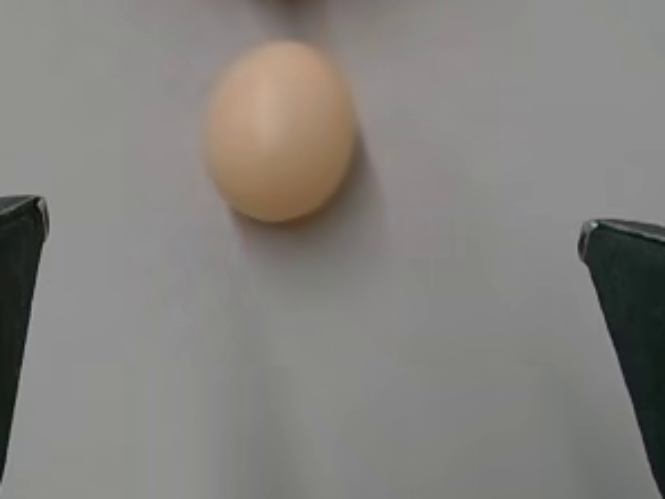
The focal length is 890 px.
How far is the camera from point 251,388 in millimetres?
210

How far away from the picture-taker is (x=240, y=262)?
22.3cm

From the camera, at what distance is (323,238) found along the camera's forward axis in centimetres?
22.7

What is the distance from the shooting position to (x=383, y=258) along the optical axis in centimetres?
22.4

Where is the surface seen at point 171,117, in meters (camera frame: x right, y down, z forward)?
(-0.045, -0.037, 0.242)

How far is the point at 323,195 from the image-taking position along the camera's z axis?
214 millimetres

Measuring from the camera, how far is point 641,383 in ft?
0.313

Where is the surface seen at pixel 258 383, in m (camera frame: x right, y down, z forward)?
(-0.018, 0.031, 0.210)

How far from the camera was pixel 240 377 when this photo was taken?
21.1 cm

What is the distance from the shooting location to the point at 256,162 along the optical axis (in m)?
0.208

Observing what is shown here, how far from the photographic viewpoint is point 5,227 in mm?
83

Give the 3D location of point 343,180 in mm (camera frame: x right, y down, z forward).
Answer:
(3, -19, 235)
